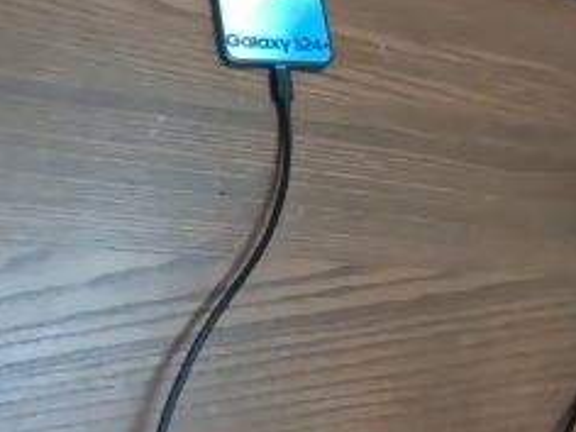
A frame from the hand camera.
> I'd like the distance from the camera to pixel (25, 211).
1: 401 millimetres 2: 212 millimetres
1
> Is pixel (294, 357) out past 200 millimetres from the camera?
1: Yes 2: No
1
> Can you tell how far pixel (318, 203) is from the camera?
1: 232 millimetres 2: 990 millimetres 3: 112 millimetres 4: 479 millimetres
4
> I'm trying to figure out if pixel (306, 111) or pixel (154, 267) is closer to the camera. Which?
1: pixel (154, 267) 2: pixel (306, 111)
1
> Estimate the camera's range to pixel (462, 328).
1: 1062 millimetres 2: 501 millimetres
2
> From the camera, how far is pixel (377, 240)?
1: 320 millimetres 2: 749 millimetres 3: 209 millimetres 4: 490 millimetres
4
